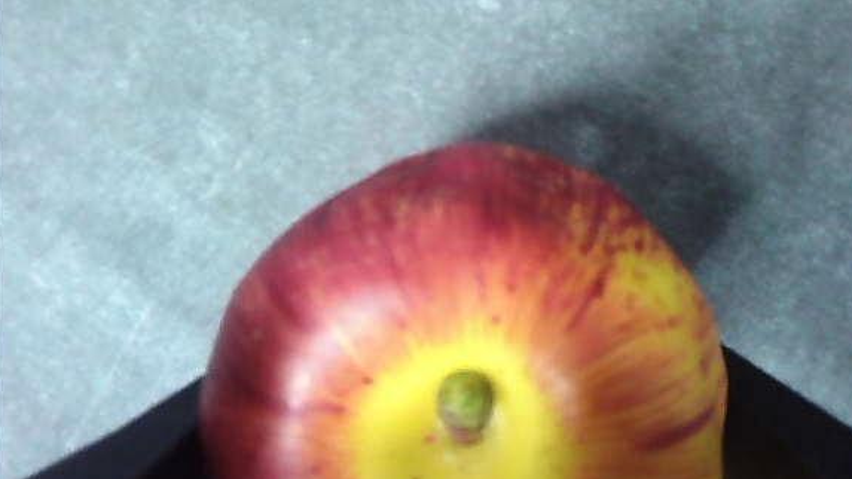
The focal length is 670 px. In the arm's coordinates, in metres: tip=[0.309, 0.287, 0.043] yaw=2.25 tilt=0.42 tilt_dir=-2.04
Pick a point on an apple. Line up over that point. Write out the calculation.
Apple: at (469, 369)
Going straight down, the gripper lands at: (485, 347)
Error right in the picture: about 0.006 m (measured in the arm's xy plane; from this camera angle, the point appears left of the landing spot)
Error up in the picture: about 0.009 m (measured in the arm's xy plane; from this camera angle, the point appears below the landing spot)
Picture right, in the arm's axes = (cos(yaw), sin(yaw)) = (cos(2.25), sin(2.25)) = (-0.628, 0.778)
Picture up, in the arm's axes = (-sin(yaw), cos(yaw)) = (-0.778, -0.628)
Move = error right * picture right + error up * picture up = 0.006 * (-0.628, 0.778) + 0.009 * (-0.778, -0.628) = (-0.011, -0.001) m
New position = tip + move = (0.309, 0.287) + (-0.011, -0.001) = (0.298, 0.286) m
Distance to move = sqrt((-0.011)^2 + (-0.001)^2) = 0.011 m
Lined up before the move (within 0.02 m)? 0.011 < 0.02, so yes
